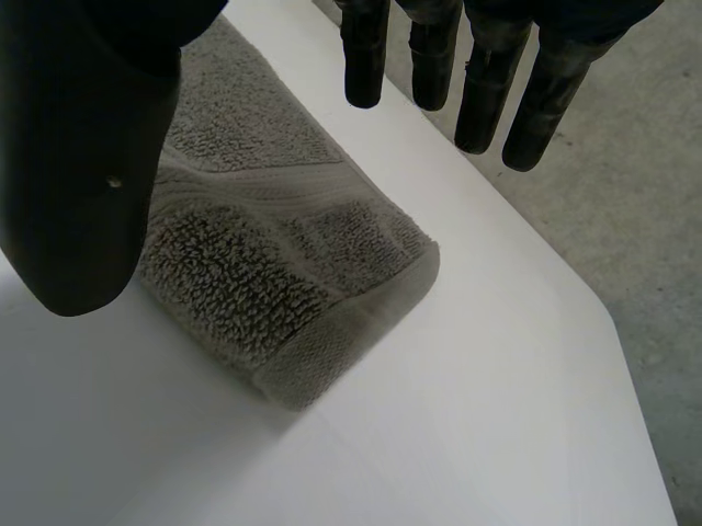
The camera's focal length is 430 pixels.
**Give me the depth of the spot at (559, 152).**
23.0 inches

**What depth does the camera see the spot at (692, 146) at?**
20.7 inches

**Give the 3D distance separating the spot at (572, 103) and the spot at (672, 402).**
18.5 inches

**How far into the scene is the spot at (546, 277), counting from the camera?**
19.6 inches

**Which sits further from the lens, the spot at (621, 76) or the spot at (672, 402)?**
the spot at (672, 402)

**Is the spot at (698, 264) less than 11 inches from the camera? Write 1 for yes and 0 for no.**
0

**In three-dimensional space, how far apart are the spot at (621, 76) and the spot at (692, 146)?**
4.8 inches

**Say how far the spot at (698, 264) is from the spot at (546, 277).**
9.7 inches

